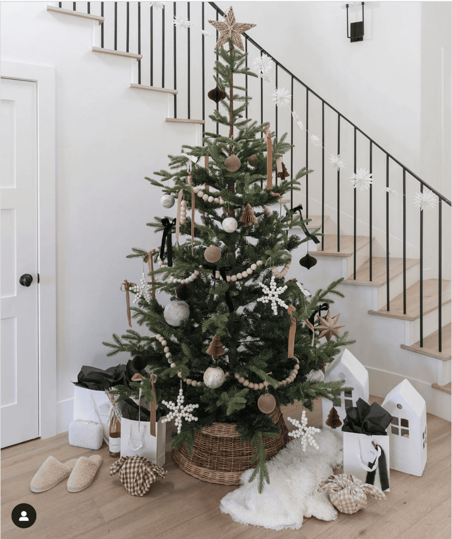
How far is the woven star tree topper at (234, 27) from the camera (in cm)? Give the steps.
Opposite edges: (210, 24), (255, 24)
Real span ≈ 19.3 cm
Span in pixels = 255 - 210 = 45 px
Focal length ≈ 430 px
Distance from the camera = focal length * real span / span in pixels = 430 * 19.3 / 45 = 184.4 cm
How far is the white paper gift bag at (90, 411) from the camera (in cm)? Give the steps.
Opposite edges: (104, 391), (104, 441)
Real span ≈ 26.6 cm
Span in pixels = 441 - 391 = 50 px
Distance from the camera = focal length * real span / span in pixels = 430 * 26.6 / 50 = 228.8 cm
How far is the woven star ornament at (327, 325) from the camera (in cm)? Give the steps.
Opposite edges: (329, 310), (320, 338)
Real span ≈ 15.5 cm
Span in pixels = sqrt((329 - 320)^2 + (338 - 310)^2) = 29 px
Distance from the camera = focal length * real span / span in pixels = 430 * 15.5 / 29 = 229.8 cm
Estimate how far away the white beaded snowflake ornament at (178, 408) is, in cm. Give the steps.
Opposite edges: (181, 387), (178, 434)
Real span ≈ 20.2 cm
Span in pixels = sqrt((181 - 178)^2 + (434 - 387)^2) = 47 px
Distance from the camera = focal length * real span / span in pixels = 430 * 20.2 / 47 = 184.8 cm
